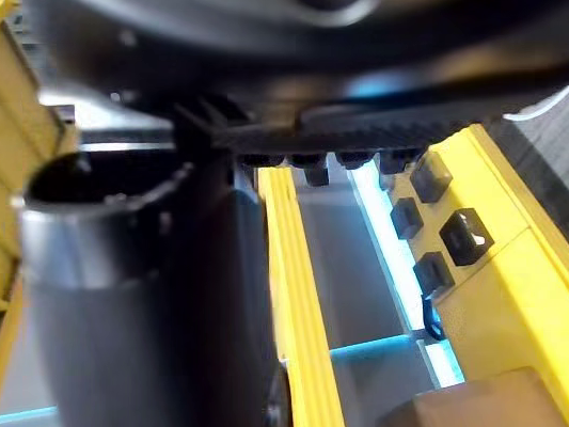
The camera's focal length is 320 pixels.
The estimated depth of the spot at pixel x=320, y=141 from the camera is 2.7 inches.
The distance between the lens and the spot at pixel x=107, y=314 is 1.4 inches.
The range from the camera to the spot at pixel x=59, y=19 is 1.8 inches.
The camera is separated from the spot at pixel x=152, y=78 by 1.9 inches.
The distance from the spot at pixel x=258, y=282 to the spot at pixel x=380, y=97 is 1.5 inches.
